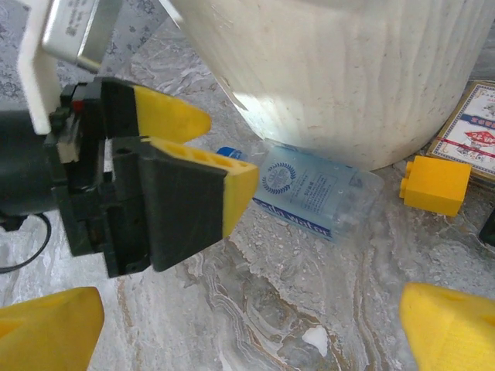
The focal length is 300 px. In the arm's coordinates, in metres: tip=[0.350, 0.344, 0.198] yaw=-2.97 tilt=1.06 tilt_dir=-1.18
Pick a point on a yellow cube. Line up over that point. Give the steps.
Yellow cube: pixel (434, 185)
Going straight down, the gripper lands at: (335, 346)
Offset right in the picture ≈ 0.096 m
Offset up in the picture ≈ 0.100 m
Picture right, in the arm's axes = (cos(yaw), sin(yaw)) = (cos(-2.97), sin(-2.97)) = (-0.985, -0.171)
Picture up, in the arm's axes = (-sin(yaw), cos(yaw)) = (0.171, -0.985)
Move = offset right · picture right + offset up · picture up = 0.096 · (-0.985, -0.171) + 0.100 · (0.171, -0.985) = (-0.077, -0.115) m
New position = tip + move = (0.350, 0.344) + (-0.077, -0.115) = (0.273, 0.229) m
Length of the move = √((-0.077)² + (-0.115)²) = 0.138 m
Lined up already (within 0.02 m)? 0.138 ≥ 0.02, so no
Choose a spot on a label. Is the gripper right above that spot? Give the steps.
Label: pixel (303, 187)
Going straight down, the gripper lands at: (335, 346)
Offset right in the picture ≈ 0.003 m
Offset up in the picture ≈ 0.106 m
Picture right, in the arm's axes = (cos(yaw), sin(yaw)) = (cos(-2.97), sin(-2.97)) = (-0.985, -0.171)
Picture up, in the arm's axes = (-sin(yaw), cos(yaw)) = (0.171, -0.985)
Move = offset right · picture right + offset up · picture up = 0.003 · (-0.985, -0.171) + 0.106 · (0.171, -0.985) = (0.015, -0.105) m
New position = tip + move = (0.350, 0.344) + (0.015, -0.105) = (0.365, 0.239) m
Length of the move = √(0.015² + (-0.105)²) = 0.106 m
Lined up (within 0.02 m)? 0.106 ≥ 0.02, so no
